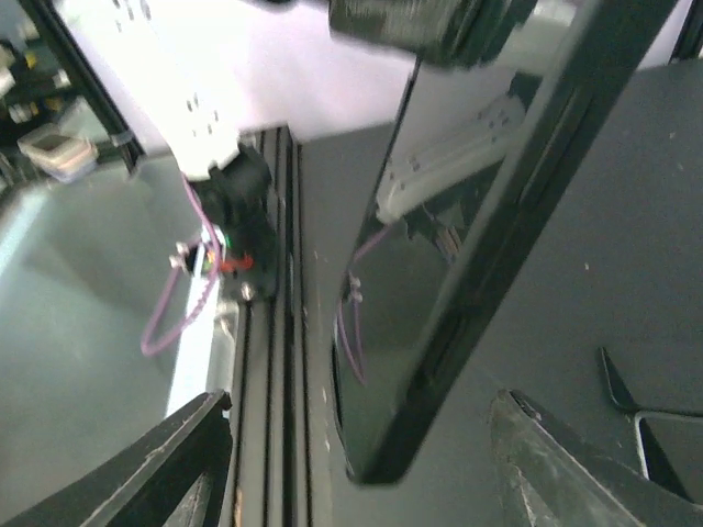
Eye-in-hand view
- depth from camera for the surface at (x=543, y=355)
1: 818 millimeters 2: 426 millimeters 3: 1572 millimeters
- 2
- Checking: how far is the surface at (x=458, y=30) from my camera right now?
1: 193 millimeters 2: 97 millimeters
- 2
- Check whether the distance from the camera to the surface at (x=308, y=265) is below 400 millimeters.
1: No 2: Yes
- 1
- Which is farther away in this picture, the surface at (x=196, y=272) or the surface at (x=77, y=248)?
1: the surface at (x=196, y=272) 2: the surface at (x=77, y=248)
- 2
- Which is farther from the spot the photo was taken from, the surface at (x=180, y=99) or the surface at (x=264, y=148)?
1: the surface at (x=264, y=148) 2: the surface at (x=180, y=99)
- 1
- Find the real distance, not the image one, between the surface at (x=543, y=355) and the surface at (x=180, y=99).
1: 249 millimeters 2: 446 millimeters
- 2
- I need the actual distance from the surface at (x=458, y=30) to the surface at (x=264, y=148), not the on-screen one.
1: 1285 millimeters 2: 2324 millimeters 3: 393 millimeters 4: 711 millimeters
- 4
